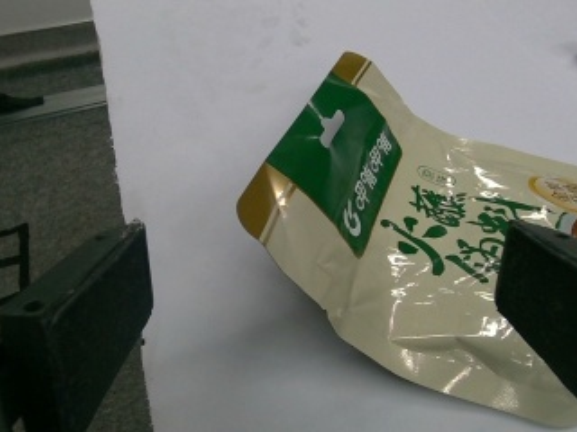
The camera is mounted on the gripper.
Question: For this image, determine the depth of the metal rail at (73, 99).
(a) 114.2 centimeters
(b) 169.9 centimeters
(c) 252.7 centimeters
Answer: a

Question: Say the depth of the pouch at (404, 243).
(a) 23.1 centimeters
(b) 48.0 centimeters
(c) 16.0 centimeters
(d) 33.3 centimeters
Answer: c

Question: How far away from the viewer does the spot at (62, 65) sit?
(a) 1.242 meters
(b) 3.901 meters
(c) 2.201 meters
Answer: a

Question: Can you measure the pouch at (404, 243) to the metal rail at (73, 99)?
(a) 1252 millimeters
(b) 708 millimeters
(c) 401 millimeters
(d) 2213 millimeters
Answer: a

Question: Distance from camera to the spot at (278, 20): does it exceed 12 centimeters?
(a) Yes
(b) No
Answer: a

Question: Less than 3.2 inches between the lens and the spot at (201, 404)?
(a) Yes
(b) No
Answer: b

